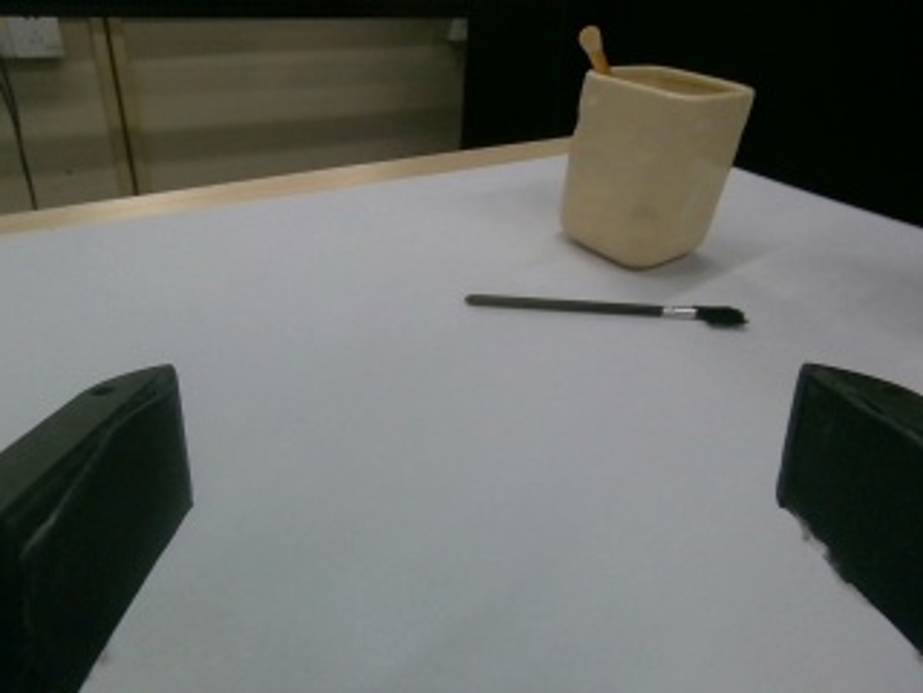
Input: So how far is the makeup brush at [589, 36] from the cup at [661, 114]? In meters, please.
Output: 0.064m
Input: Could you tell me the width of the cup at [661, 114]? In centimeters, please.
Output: 9.8cm
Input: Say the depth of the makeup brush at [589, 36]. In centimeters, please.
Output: 36.3cm
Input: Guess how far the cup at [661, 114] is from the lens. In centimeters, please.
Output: 35.0cm
